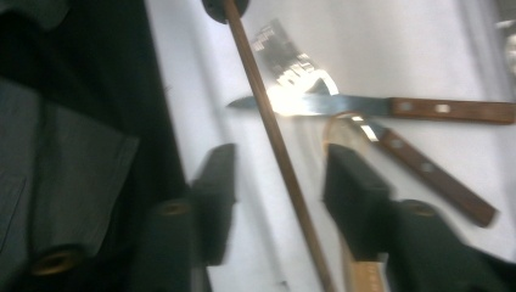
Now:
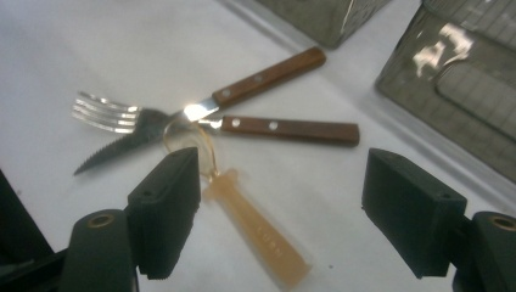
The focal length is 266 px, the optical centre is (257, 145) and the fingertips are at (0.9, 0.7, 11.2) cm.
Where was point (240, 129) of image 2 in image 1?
[394, 151]
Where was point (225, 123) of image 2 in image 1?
[386, 137]
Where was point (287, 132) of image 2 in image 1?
[435, 181]
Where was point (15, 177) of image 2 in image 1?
[170, 67]
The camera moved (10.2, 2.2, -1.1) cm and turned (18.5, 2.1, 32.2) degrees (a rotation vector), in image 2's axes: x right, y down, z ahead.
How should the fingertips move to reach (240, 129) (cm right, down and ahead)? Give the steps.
In image 1: (394, 151)
Lens distortion: small
Corrected for the turn = (394, 151) rotated by (-18.5, -2.1, -32.2) degrees = (390, 161)
Disparity in x = 390 - 240 = 150 px
Pixels from centre = 390 - 257 = 133 px
Depth = (focal length * move right - pixels from centre * move ahead) / disparity = (266 * 10.2 - 133 * (-1.1)) / 150 = (2713.2 - (-146.3)) / 150 = 2859.5 / 150 = 19.1 cm
Right of the camera = (x - centre x) * depth / focal length = (240 - 257) * 19.1 / 266 = -1.2 cm
Down from the camera = (y - centre y) * depth / focal length = (129 - 145) * 19.1 / 266 = -1.1 cm
From the fingertips = (right, down, depth) - fingertips = (-1.2, -1.1, 19.1) - (0.9, 0.7, 11.2) = (-2.1, -1.8, 7.9) cm
Would the fingertips close on that exact spot? no
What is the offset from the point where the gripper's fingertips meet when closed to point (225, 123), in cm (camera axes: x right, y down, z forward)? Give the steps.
In image 1: (386, 137)
Lens distortion: small
Corrected for the turn = (386, 137) rotated by (-18.5, -2.1, -32.2) degrees = (374, 154)
Disparity in x = 374 - 225 = 149 px
Pixels from centre = 374 - 257 = 117 px
Depth = (focal length * move right - pixels from centre * move ahead) / disparity = (266 * 10.2 - 117 * (-1.1)) / 149 = (2713.2 - (-128.7)) / 149 = 2841.9 / 149 = 19.1 cm
Right of the camera = (x - centre x) * depth / focal length = (225 - 257) * 19.1 / 266 = -2.3 cm
Down from the camera = (y - centre y) * depth / focal length = (123 - 145) * 19.1 / 266 = -1.6 cm
From the fingertips = (right, down, depth) - fingertips = (-2.3, -1.6, 19.1) - (0.9, 0.7, 11.2) = (-3.2, -2.3, 7.9) cm
Would the fingertips close on that exact spot? no
